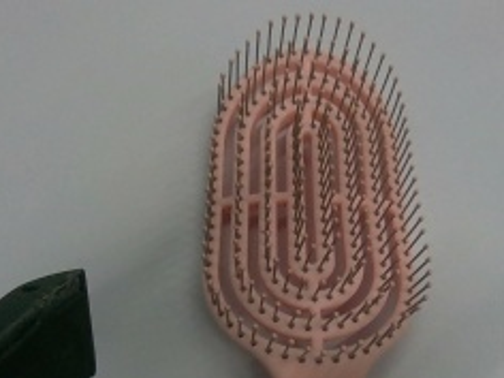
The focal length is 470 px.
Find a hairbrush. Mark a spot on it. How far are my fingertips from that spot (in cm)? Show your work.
Where the fingertips would meet: pixel (313, 287), depth ~ 11.4 cm
Hairbrush: pixel (319, 261), depth ~ 15.1 cm
Forward = object depth - fingertip depth = 15.1 - 11.4 = 3.7 cm
Right of the fingertips ~ 0.5 cm
Down from the fingertips ~ -0.6 cm
Distance = sqrt(forward**2 + right**2 + down**2) = sqrt(3.7**2 + 0.5**2 + (-0.6)**2) = 3.8 cm
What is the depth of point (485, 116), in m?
0.196
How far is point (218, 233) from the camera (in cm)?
16.3
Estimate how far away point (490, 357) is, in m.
0.158
